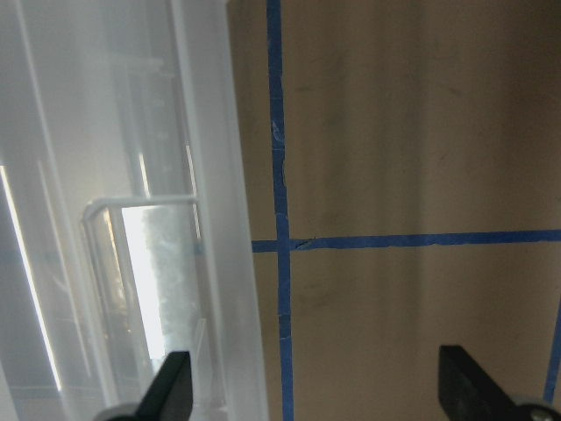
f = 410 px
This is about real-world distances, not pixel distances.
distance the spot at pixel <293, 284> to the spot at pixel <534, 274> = 7.9 in
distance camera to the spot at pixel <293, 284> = 13.3 in
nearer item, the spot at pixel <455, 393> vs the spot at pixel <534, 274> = the spot at pixel <455, 393>
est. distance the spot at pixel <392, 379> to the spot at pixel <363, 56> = 10.7 in
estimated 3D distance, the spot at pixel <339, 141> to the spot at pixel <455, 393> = 8.2 in
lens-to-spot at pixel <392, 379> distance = 14.3 in
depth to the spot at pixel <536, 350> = 14.0 in
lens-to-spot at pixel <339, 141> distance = 12.0 in
